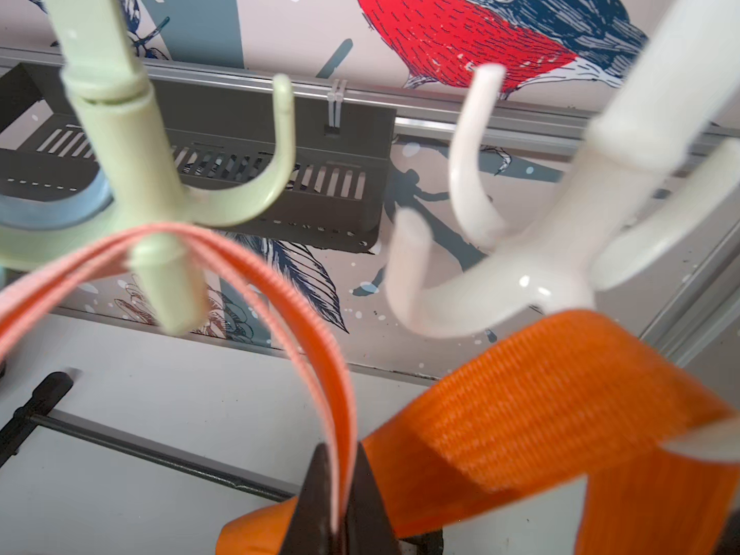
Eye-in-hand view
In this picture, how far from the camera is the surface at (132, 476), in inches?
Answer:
17.3 in.
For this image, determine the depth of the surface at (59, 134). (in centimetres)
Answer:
34.9 cm.
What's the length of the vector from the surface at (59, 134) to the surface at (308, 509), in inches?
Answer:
18.8 in.
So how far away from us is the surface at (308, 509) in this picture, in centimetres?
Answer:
7.1 cm.
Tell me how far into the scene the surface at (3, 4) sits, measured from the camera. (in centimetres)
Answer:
34.2 cm.
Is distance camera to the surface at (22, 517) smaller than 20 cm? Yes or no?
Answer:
No.
